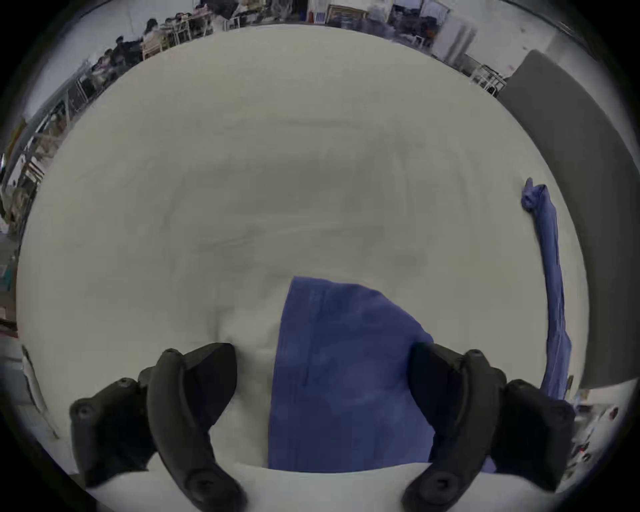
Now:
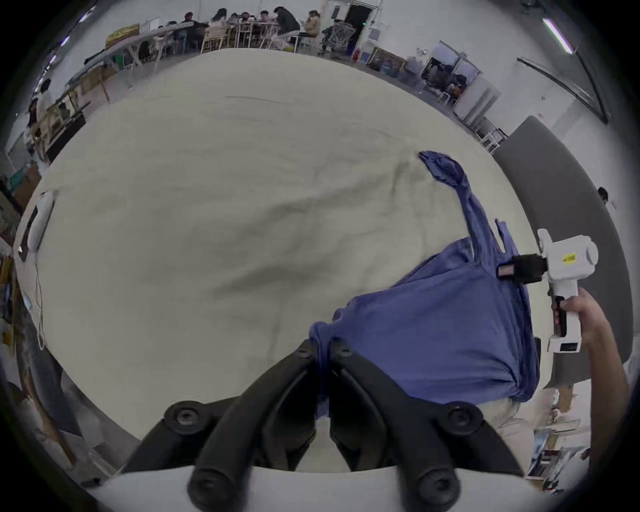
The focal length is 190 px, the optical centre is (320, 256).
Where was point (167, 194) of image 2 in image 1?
out of view
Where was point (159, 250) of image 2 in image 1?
out of view
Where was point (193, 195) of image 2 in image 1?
out of view
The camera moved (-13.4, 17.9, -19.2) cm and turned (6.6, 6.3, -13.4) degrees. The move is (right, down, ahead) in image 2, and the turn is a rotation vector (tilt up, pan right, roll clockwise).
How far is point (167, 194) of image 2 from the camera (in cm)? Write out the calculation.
In image 1: out of view, so can't triangulate
Depth by eye ≈ 17.5 cm
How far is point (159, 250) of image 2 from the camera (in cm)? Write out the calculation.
In image 1: out of view, so can't triangulate
Depth by eye ≈ 15.1 cm
